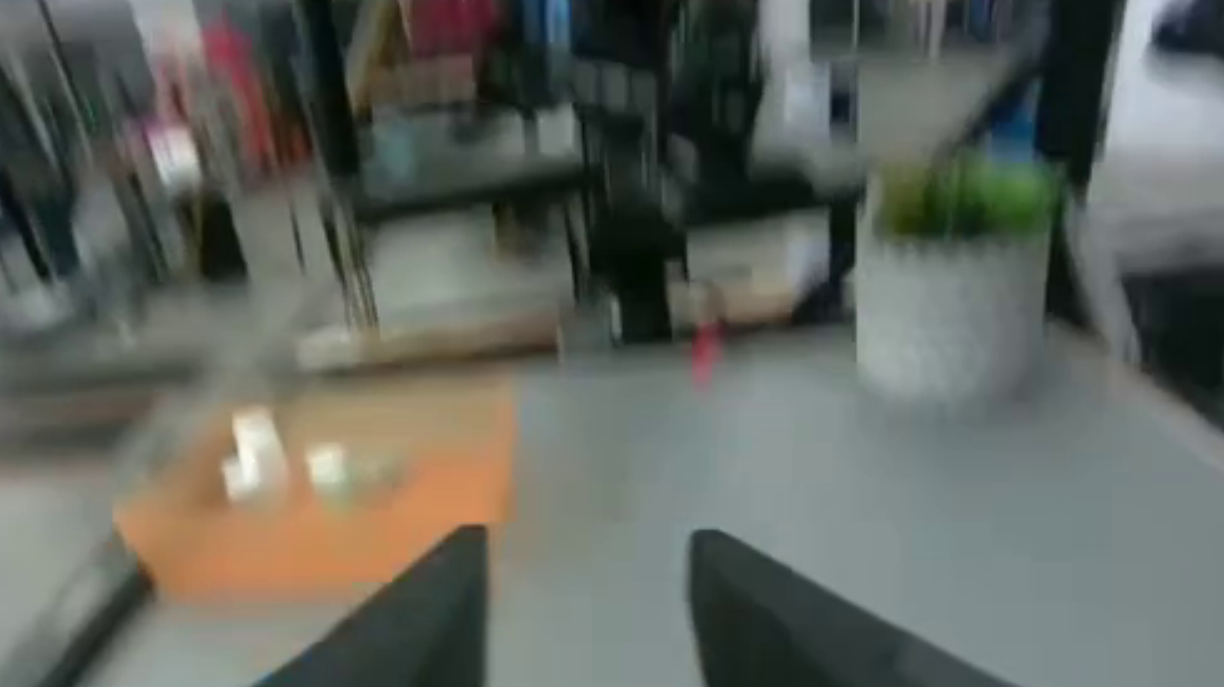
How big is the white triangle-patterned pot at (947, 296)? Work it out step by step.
True size: about 11.2 cm
Edges: (951, 243), (951, 408)
Size in pixels = 408 - 243 = 165 px
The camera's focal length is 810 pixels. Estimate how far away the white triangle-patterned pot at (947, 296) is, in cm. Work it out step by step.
Depth = focal length * true size / size in pixels = 810 * 11.2 / 165 = 55.0 cm
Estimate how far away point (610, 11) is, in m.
0.513
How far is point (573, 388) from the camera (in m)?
0.620
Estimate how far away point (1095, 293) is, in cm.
61.9
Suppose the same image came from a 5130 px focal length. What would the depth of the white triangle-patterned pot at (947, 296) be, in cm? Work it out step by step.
Depth = focal length * true size / size in pixels = 5130 * 11.2 / 165 = 348.2 cm
